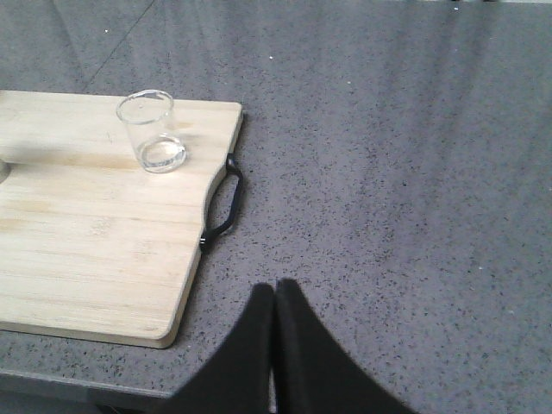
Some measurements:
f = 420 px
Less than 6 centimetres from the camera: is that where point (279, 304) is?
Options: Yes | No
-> No
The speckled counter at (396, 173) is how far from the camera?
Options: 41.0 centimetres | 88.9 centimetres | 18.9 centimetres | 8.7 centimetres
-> 41.0 centimetres
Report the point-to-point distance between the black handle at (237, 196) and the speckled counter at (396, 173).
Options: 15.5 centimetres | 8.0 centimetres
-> 15.5 centimetres
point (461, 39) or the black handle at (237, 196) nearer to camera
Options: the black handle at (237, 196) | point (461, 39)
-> the black handle at (237, 196)
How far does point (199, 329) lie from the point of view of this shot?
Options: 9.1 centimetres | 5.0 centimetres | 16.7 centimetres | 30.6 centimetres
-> 30.6 centimetres
